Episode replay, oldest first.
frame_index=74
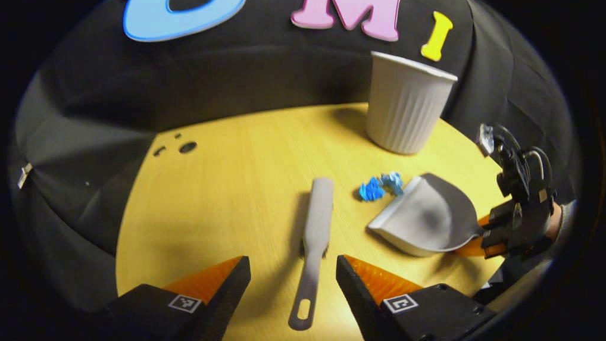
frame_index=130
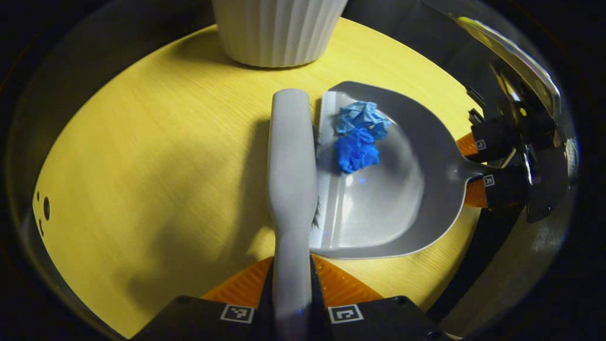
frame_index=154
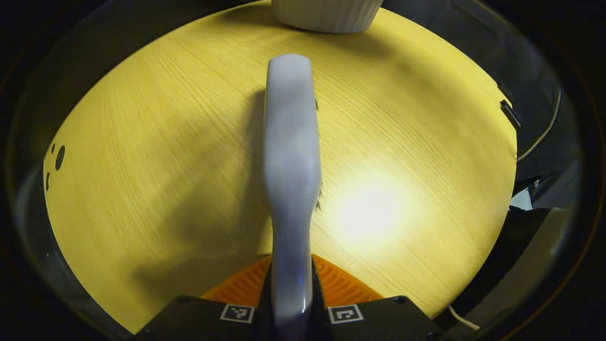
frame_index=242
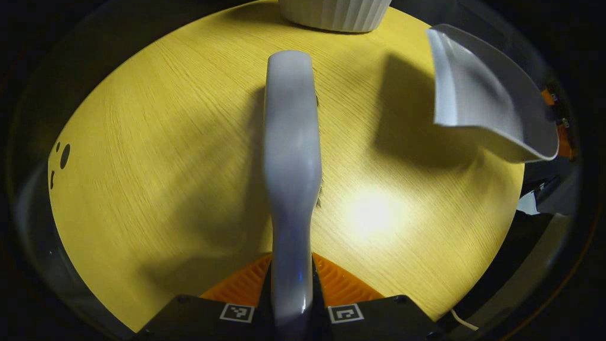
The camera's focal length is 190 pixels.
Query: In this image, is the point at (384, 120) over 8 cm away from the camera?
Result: yes
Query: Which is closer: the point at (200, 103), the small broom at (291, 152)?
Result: the small broom at (291, 152)
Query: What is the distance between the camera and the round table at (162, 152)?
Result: about 15.9 cm
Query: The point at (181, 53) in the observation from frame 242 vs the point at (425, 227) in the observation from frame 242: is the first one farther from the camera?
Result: yes
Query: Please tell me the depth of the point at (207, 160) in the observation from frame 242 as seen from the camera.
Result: about 16.1 cm
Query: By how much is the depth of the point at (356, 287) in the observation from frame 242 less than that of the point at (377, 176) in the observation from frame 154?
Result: 8.2 cm
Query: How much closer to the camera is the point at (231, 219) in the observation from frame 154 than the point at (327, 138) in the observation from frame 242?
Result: 2.8 cm
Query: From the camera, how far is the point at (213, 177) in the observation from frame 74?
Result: about 36.8 cm
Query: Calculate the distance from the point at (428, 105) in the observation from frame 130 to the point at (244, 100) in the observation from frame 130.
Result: about 32.2 cm
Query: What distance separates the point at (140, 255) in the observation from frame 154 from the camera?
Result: about 12.2 cm
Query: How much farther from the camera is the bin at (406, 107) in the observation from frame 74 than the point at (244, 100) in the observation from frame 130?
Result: 12.9 cm
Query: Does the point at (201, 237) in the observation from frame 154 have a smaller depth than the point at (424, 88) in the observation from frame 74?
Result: yes
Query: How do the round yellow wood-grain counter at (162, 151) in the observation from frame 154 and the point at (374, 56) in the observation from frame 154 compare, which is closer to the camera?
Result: the round yellow wood-grain counter at (162, 151) in the observation from frame 154
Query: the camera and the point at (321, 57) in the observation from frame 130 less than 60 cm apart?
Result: yes
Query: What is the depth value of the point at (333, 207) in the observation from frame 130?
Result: about 19.9 cm
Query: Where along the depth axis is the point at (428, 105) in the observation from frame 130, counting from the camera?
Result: about 28.3 cm
